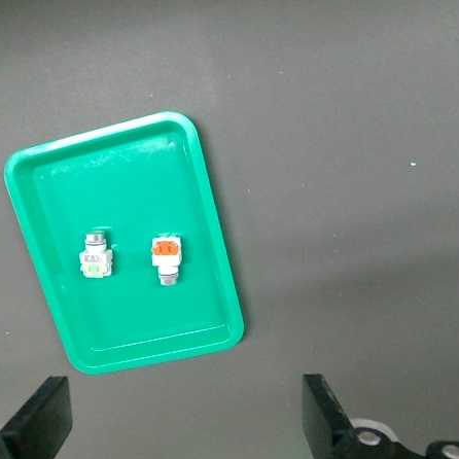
Let's figure out how wide the green tray is.
~26.1cm
At what distance from the camera does the green tray appear?
~54.3cm
